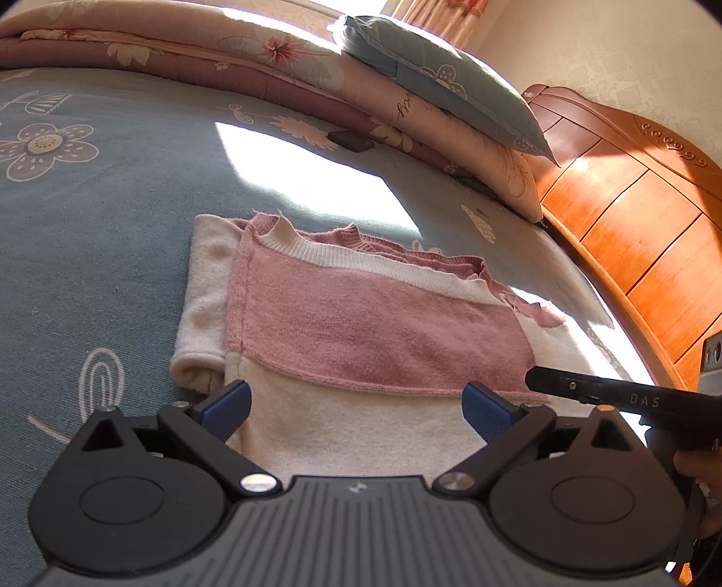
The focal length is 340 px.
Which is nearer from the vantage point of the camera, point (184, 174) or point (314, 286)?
point (314, 286)

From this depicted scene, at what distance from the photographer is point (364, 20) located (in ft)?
1.865

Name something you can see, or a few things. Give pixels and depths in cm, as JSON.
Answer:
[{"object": "orange wooden headboard", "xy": [632, 216], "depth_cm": 76.1}, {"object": "blue flowered bedspread", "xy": [113, 216], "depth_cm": 21.9}, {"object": "blue pillow", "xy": [442, 94], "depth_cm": 69.9}]

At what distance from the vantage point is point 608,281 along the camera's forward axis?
79.8 centimetres

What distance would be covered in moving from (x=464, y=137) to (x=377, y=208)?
0.525 meters

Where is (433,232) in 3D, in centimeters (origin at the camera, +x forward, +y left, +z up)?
(48.5, -11.3, 10.7)

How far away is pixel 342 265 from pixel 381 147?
0.599m

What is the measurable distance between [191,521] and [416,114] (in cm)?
87.0

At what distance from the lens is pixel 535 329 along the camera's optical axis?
376 millimetres

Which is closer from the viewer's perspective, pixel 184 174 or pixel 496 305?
pixel 184 174

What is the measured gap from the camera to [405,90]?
2.300 feet

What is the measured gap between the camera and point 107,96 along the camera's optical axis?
1.230ft

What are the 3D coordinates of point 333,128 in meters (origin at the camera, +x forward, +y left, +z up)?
(0.714, 0.058, 0.414)

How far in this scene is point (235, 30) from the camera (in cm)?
53.1

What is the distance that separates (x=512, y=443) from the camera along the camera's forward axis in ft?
0.238

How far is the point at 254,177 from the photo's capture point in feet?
1.207

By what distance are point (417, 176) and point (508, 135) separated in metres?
0.364

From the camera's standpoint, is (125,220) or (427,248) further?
(427,248)
